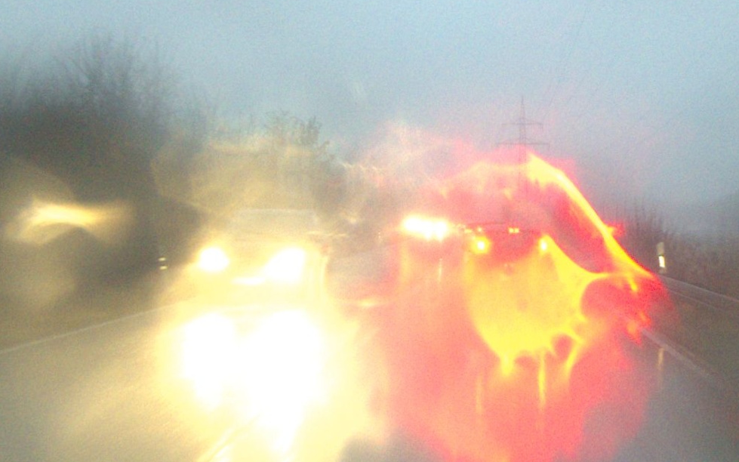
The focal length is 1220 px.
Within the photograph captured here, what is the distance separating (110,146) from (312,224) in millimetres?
15690

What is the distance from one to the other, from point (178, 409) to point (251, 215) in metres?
13.4

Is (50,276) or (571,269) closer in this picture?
(571,269)

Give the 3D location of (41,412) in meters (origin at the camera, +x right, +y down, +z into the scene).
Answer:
(-2.48, 1.32, 9.72)

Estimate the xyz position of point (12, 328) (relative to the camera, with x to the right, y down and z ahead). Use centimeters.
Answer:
(-476, 124, 1709)

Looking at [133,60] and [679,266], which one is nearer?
[679,266]

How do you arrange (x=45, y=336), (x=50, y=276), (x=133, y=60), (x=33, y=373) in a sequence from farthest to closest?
(x=133, y=60) > (x=50, y=276) > (x=45, y=336) > (x=33, y=373)

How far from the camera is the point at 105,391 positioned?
11.2 m

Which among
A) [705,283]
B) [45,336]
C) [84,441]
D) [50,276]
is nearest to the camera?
[84,441]

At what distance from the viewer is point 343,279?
2352cm

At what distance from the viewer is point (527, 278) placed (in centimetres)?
2140

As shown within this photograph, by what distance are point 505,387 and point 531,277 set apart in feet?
6.30

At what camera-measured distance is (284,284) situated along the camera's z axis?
910 inches

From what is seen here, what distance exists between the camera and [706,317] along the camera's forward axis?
17.9 metres

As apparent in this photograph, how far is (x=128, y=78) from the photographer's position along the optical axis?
3936 centimetres

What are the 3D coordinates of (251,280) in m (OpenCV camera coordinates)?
(-2.14, 0.86, 22.97)

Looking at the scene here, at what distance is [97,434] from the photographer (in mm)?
8988

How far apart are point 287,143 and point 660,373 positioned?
88.6 ft

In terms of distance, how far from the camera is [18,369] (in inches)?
495

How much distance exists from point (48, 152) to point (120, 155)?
2972mm

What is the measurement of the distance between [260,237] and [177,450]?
1484cm

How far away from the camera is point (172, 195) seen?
39880 millimetres

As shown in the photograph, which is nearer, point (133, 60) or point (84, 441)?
point (84, 441)
